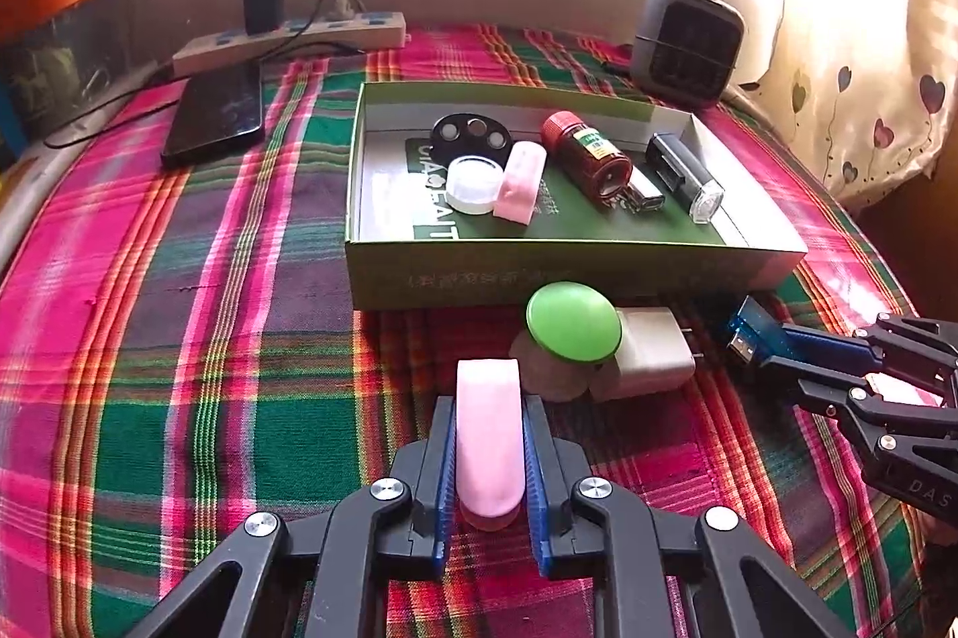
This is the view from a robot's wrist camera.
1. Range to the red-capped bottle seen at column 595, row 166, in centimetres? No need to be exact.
20 centimetres.
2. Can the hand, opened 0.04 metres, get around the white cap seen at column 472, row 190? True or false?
true
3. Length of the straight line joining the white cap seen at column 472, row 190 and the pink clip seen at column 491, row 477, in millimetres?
~133 millimetres
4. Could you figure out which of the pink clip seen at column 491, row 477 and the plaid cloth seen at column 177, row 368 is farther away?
The plaid cloth is deeper.
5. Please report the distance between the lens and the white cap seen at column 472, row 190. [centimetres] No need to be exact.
About 19 centimetres.
